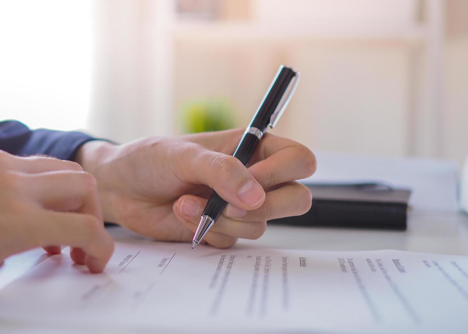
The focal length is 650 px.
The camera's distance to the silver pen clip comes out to 18 inches.
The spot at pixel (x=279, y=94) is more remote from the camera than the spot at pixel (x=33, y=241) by 5 inches.
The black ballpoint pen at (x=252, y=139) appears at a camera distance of 17 inches.
